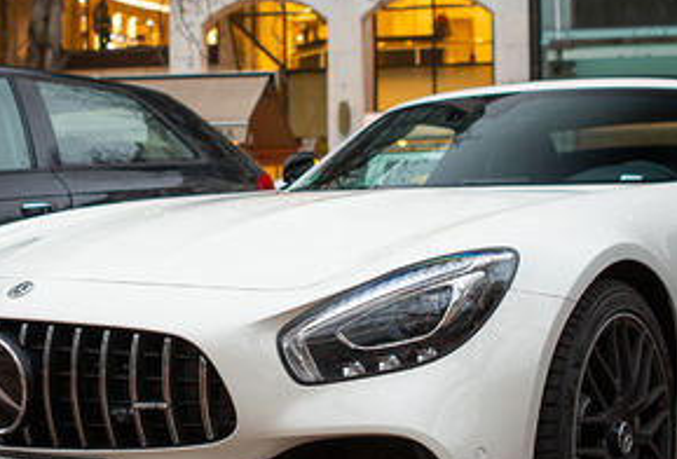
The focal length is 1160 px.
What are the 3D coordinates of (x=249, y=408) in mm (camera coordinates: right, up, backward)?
(-193, -388, -2490)

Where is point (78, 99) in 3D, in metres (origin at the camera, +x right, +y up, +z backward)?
(-1.20, 0.60, -5.27)

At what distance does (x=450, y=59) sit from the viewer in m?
23.7

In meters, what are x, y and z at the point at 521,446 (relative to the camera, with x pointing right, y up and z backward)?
(0.40, -0.47, -2.57)

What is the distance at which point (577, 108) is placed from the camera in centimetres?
406

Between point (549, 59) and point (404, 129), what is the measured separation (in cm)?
1875

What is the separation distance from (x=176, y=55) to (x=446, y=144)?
19580 mm

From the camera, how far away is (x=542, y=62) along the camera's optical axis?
22.8 metres

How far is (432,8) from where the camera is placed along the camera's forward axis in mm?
23770

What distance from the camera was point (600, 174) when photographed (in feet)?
12.5

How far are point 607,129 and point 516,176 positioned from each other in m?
0.38

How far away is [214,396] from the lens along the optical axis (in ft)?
8.31

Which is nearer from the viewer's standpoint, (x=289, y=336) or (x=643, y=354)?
(x=289, y=336)

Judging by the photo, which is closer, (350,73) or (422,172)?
(422,172)

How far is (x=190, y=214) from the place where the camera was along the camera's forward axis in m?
3.56

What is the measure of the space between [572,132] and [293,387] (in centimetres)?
185

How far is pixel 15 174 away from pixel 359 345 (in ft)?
8.86

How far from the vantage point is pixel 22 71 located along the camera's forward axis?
16.7ft

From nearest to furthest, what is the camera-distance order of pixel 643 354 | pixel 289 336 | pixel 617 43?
pixel 289 336 → pixel 643 354 → pixel 617 43

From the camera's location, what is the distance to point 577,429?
8.92 ft

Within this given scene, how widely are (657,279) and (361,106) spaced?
2028cm

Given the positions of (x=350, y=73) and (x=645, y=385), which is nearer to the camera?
(x=645, y=385)

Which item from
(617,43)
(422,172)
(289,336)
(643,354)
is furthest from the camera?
(617,43)
